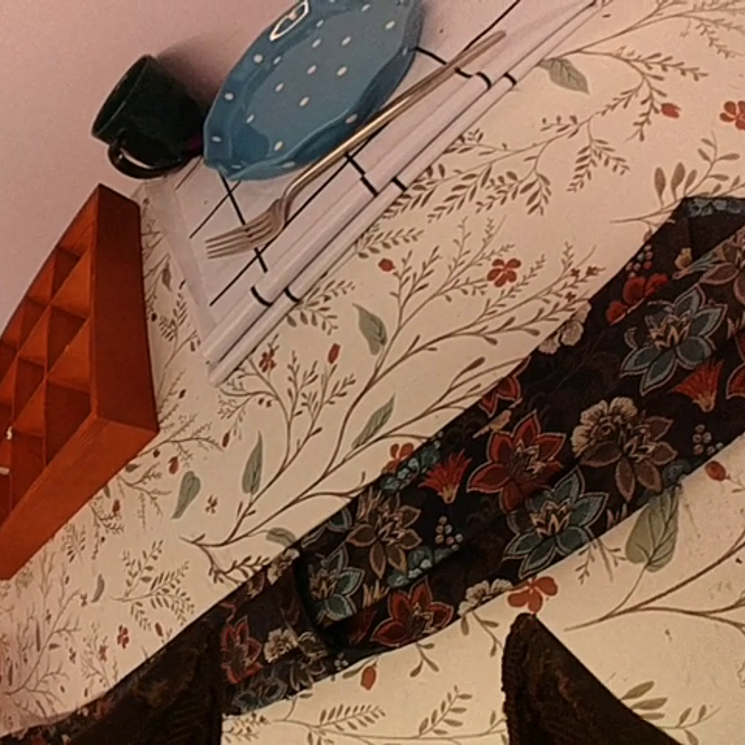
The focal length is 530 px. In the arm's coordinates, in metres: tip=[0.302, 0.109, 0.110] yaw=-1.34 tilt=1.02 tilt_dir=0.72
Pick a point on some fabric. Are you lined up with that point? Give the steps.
Fabric: pixel (699, 337)
Going straight down, the gripper lands at: (535, 604)
Gap right in the picture ≈ 0.073 m
Gap up in the picture ≈ 0.075 m
Picture right, in the arm's axes = (cos(yaw), sin(yaw)) = (cos(-1.34), sin(-1.34)) = (0.229, -0.973)
Picture up, in the arm's axes = (-sin(yaw), cos(yaw)) = (0.973, 0.229)
Move = gap right · picture right + gap up · picture up = 0.073 · (0.229, -0.973) + 0.075 · (0.973, 0.229) = (0.090, -0.054) m
Target = tip + move = (0.302, 0.109) + (0.090, -0.054) = (0.392, 0.055) m
Distance to move = √(0.090² + (-0.054)²) = 0.105 m
Lined up (within 0.02 m)? 0.105 ≥ 0.02, so no
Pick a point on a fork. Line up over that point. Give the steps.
Fork: pixel (250, 236)
Going straight down, the gripper lands at: (535, 604)
Gap right in the picture ≈ -0.151 m
Gap up in the picture ≈ 0.221 m
Picture right, in the arm's axes = (cos(yaw), sin(yaw)) = (cos(-1.34), sin(-1.34)) = (0.229, -0.973)
Picture up, in the arm's axes = (-sin(yaw), cos(yaw)) = (0.973, 0.229)
Move = gap right · picture right + gap up · picture up = -0.151 · (0.229, -0.973) + 0.221 · (0.973, 0.229) = (0.180, 0.198) m
Target = tip + move = (0.302, 0.109) + (0.180, 0.198) = (0.482, 0.307) m
Distance to move = √(0.180² + 0.198²) = 0.268 m
Already lined up (within 0.02 m)? 0.268 ≥ 0.02, so no
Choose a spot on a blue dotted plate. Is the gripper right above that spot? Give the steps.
Blue dotted plate: pixel (326, 65)
Going straight down, the gripper lands at: (535, 604)
Gap right in the picture ≈ -0.082 m
Gap up in the picture ≈ 0.341 m
Picture right, in the arm's axes = (cos(yaw), sin(yaw)) = (cos(-1.34), sin(-1.34)) = (0.229, -0.973)
Picture up, in the arm's axes = (-sin(yaw), cos(yaw)) = (0.973, 0.229)
Move = gap right · picture right + gap up · picture up = -0.082 · (0.229, -0.973) + 0.341 · (0.973, 0.229) = (0.313, 0.158) m
Target = tip + move = (0.302, 0.109) + (0.313, 0.158) = (0.615, 0.267) m
Distance to move = √(0.313² + 0.158²) = 0.351 m
Lined up (within 0.02 m)? 0.351 ≥ 0.02, so no
